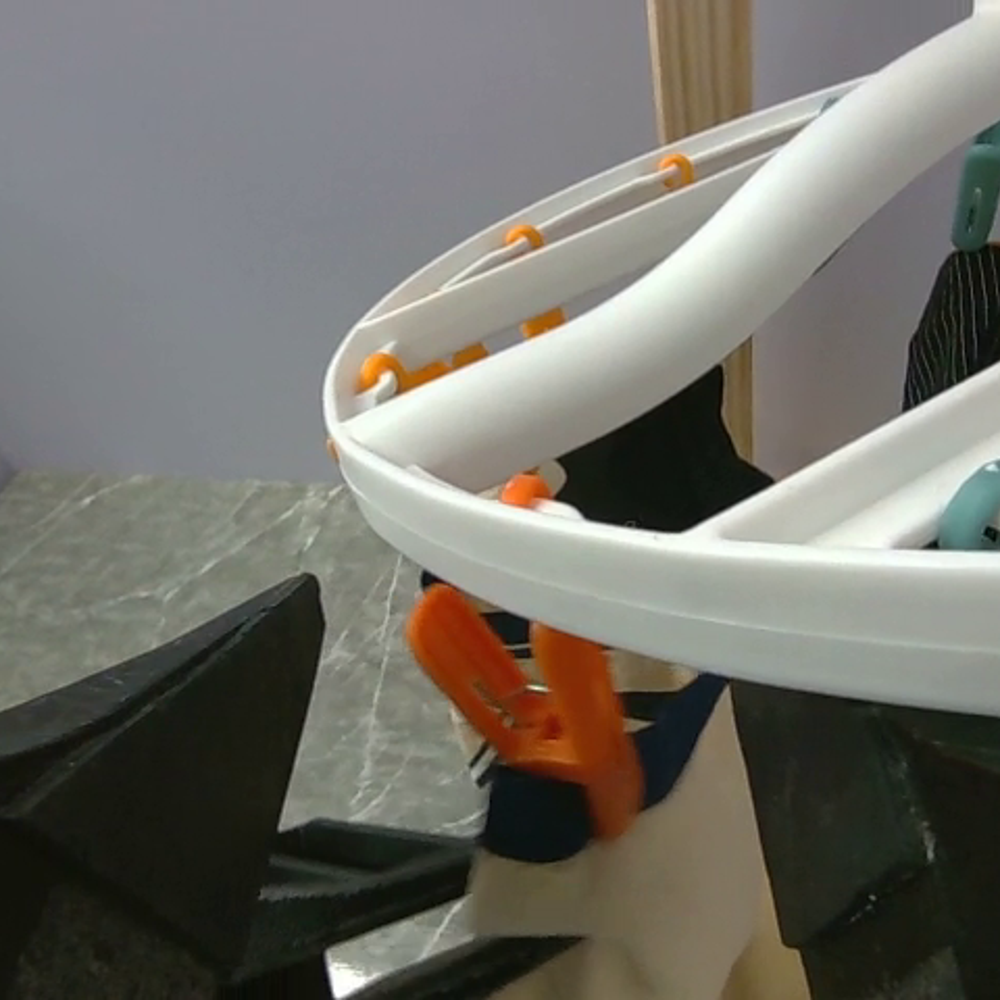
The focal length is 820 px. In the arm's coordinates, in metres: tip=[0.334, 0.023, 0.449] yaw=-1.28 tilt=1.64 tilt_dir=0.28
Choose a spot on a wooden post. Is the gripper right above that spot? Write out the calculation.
Wooden post: pixel (701, 36)
Going straight down, the gripper lands: below the picture
Gap right in the picture ≈ 0.072 m
Gap up in the picture ≈ 0.335 m
Picture right, in the arm's axes = (cos(yaw), sin(yaw)) = (cos(-1.28), sin(-1.28)) = (0.287, -0.958)
Picture up, in the arm's axes = (-sin(yaw), cos(yaw)) = (0.958, 0.287)
Move = gap right × picture right + gap up × picture up = 0.072 × (0.287, -0.958) + 0.335 × (0.958, 0.287) = (0.342, 0.027) m
Goal = tip + move = (0.334, 0.023) + (0.342, 0.027) = (0.676, 0.050) m
Distance to move = √(0.342² + 0.027²) = 0.343 m
Lined up (within 0.02 m)? 0.343 ≥ 0.02, so no
